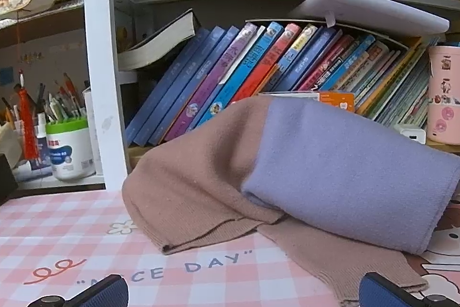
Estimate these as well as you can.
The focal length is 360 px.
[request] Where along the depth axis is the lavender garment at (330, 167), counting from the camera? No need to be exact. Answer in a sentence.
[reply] Seen from the camera, the lavender garment at (330, 167) lies at a depth of 31cm.
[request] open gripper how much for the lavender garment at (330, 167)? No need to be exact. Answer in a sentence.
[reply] The true width of the lavender garment at (330, 167) is 11cm.
